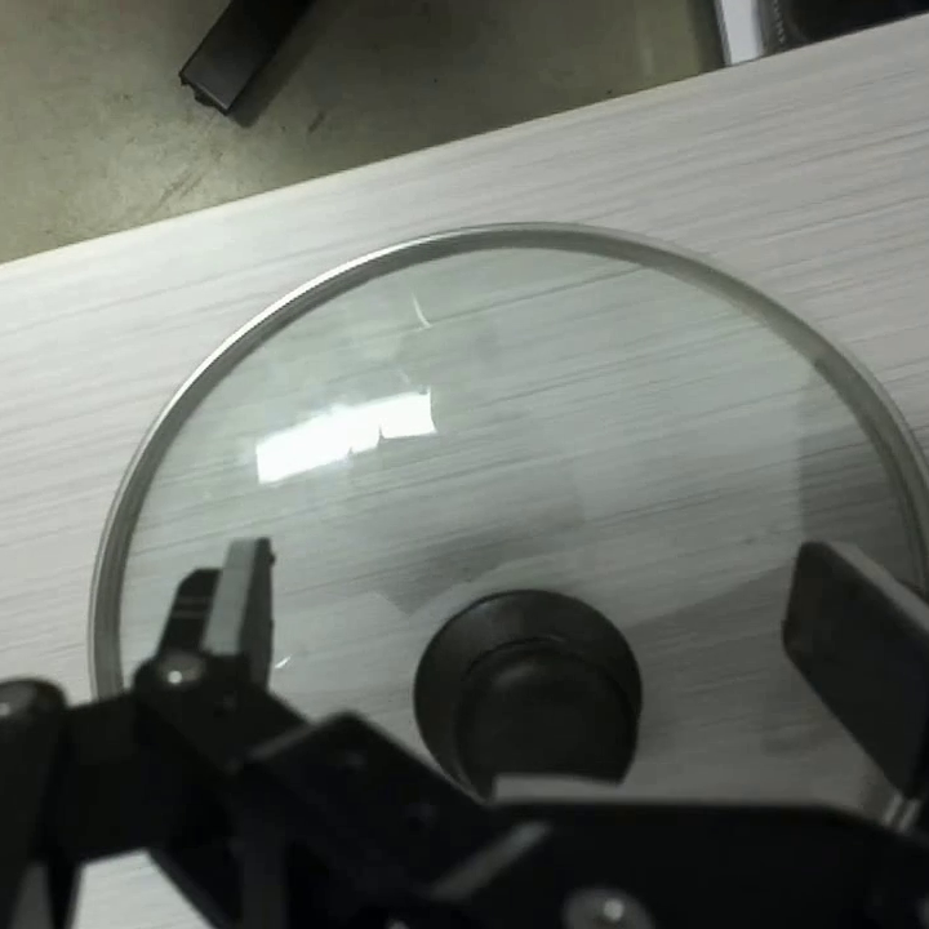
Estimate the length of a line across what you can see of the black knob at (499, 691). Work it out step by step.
True size ~ 5.9 cm
Endpoints: (413, 699), (640, 679)
Size in pixels = sqrt((640 - 413)**2 + (699 - 679)**2) = 228 px
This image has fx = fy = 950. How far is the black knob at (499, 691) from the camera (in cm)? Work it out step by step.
Distance = focal length * true size / size in pixels = 950 * 5.9 / 228 = 24.6 cm
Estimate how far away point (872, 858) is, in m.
0.088
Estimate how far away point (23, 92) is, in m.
1.119
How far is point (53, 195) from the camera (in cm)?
113.4
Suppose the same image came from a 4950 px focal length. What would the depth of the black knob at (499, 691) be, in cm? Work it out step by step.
Distance = focal length * true size / size in pixels = 4950 * 5.9 / 228 = 128.1 cm
